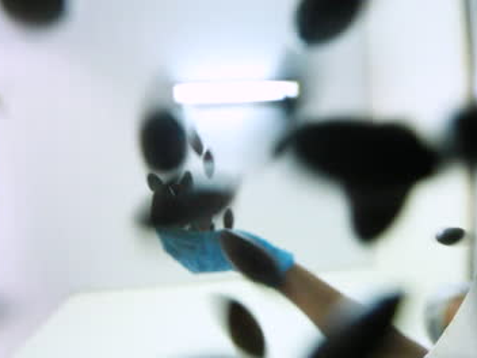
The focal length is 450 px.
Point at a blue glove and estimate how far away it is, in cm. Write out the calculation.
Location: (212, 250)
Edge pixels: (163, 244), (293, 259)
Size in the image = √((293 − 163)² + (259 − 244)²) = 131 px
True size ≈ 18.0 cm
Distance from the camera = focal length × true size / size in the image = 450 × 18.0 / 131 = 61.8 cm
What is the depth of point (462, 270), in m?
0.641
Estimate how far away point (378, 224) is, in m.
0.633
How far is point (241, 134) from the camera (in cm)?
59.8
